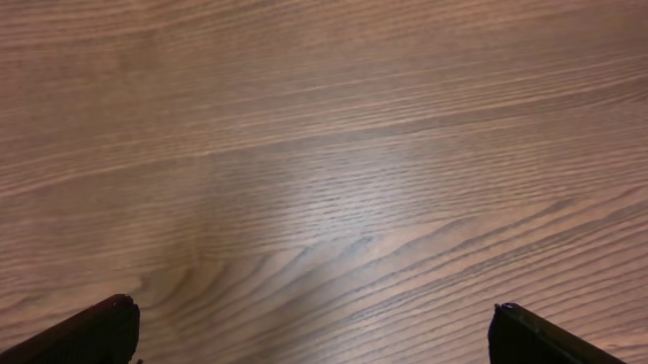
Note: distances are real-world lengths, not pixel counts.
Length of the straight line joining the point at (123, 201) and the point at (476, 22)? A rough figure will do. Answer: 35 cm.
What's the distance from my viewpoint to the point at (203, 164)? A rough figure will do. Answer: 31 cm.
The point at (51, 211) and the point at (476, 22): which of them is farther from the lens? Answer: The point at (476, 22).
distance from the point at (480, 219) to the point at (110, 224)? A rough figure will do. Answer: 31 cm.
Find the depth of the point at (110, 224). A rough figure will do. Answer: 29 cm.
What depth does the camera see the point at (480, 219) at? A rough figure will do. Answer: 32 cm.
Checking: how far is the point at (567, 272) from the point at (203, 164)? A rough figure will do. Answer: 32 cm.
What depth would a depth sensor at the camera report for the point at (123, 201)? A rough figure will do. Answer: 30 cm.
